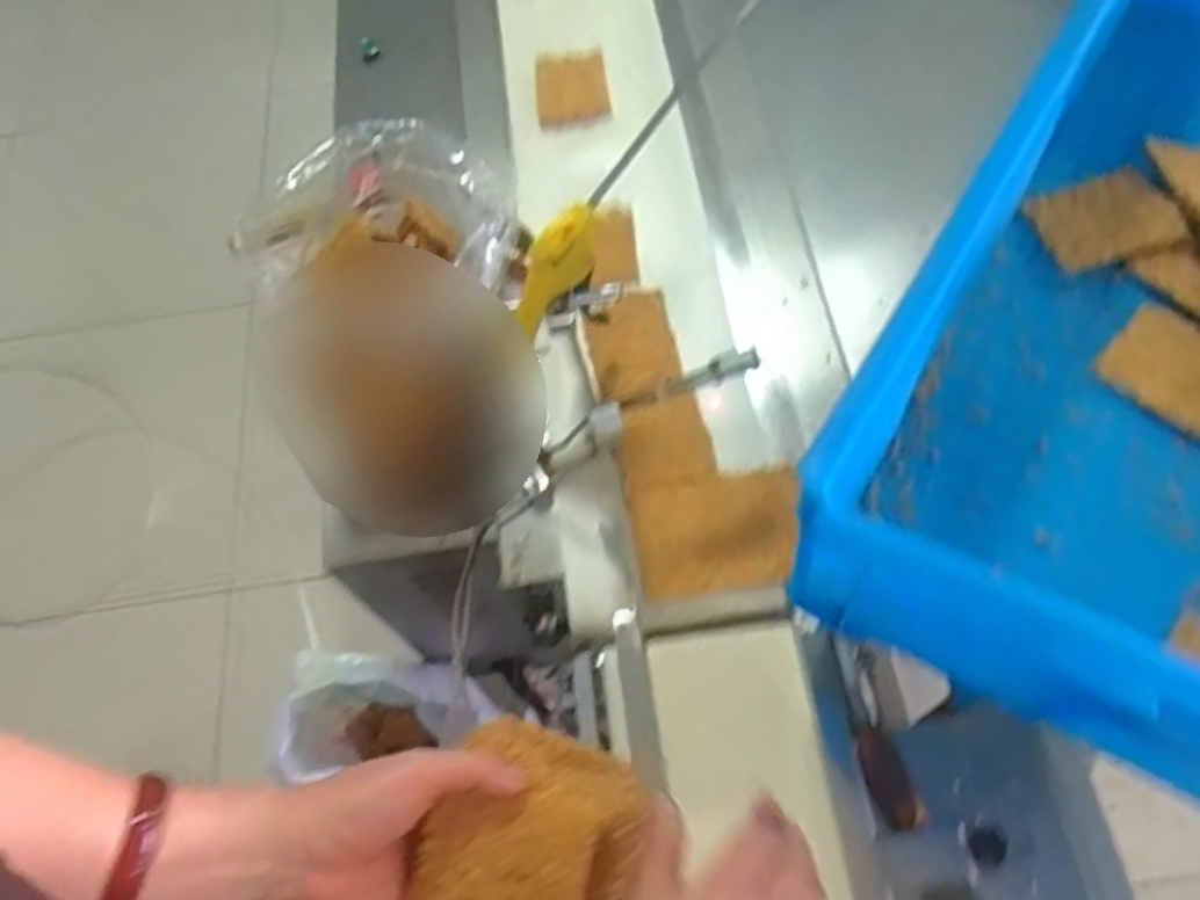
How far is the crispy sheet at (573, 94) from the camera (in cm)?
89.0
